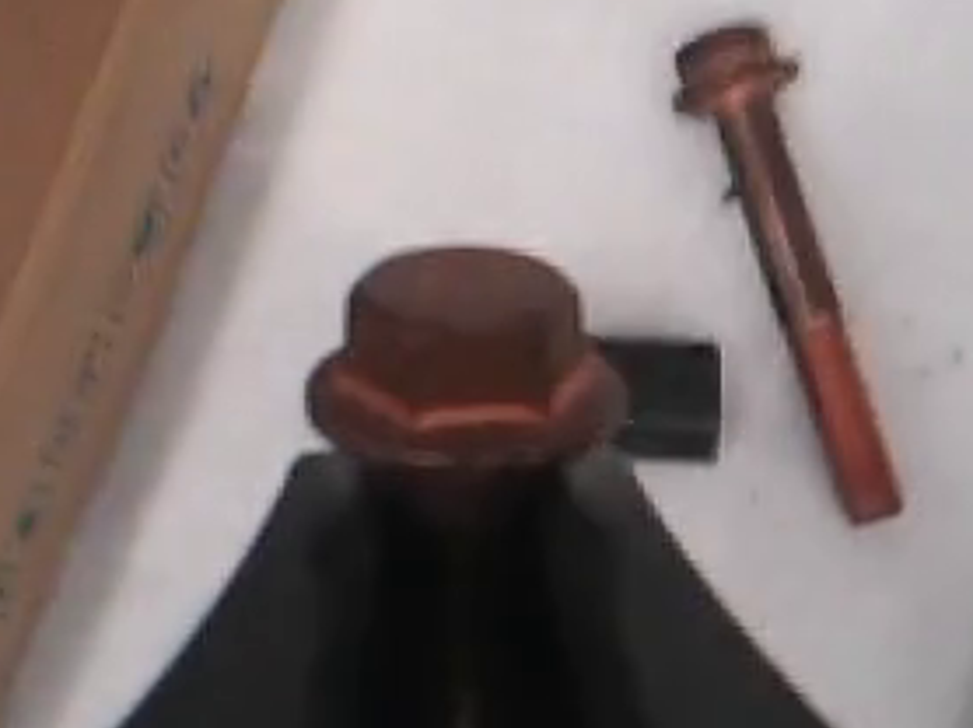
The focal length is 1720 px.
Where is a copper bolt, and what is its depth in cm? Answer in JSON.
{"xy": [729, 71], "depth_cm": 27.1}
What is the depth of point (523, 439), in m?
0.097
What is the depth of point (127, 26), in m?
0.245
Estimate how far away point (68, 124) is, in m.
0.294
